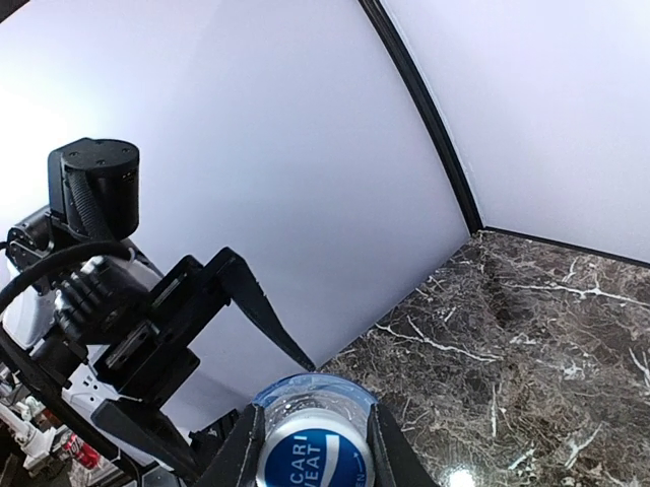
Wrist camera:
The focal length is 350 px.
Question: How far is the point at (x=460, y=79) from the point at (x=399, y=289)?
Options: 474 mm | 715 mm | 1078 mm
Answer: 474 mm

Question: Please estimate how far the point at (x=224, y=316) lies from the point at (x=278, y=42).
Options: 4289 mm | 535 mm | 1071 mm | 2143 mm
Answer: 535 mm

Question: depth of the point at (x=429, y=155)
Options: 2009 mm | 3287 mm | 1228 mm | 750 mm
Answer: 750 mm

